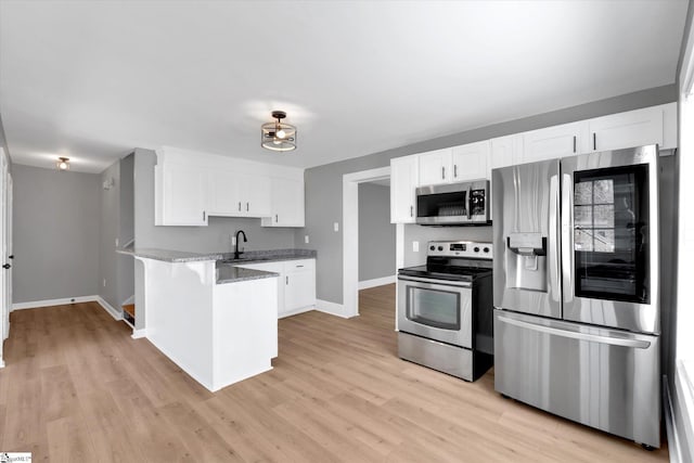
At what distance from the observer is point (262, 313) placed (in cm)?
301

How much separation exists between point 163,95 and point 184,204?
1.92 metres

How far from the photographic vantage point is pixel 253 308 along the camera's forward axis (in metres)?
2.93

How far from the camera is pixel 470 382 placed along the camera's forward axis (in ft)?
9.27

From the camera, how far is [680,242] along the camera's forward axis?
1.99m

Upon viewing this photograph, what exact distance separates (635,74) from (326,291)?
4.29 metres

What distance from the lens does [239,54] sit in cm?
201

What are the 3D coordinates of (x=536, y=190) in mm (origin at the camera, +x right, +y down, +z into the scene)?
(1360, -296, 2355)

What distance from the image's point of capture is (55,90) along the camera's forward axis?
8.15ft

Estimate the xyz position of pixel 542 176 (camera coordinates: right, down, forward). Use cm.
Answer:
(139, -39, 232)

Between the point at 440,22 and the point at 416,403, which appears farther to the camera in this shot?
the point at 416,403

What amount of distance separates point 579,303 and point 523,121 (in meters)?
1.83

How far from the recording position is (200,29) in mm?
1761

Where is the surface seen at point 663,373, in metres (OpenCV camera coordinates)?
(2.30, 1.03, 2.38)

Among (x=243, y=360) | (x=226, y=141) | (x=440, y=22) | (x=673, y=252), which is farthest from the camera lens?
(x=226, y=141)

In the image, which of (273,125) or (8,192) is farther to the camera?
(8,192)

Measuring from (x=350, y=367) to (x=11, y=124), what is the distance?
4.11m

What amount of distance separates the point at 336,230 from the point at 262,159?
154 centimetres

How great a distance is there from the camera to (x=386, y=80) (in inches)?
93.8

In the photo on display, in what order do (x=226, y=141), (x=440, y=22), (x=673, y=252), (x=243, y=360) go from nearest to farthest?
(x=440, y=22)
(x=673, y=252)
(x=243, y=360)
(x=226, y=141)

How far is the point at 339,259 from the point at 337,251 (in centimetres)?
14

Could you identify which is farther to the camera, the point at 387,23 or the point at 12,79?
the point at 12,79

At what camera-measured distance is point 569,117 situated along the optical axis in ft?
9.47
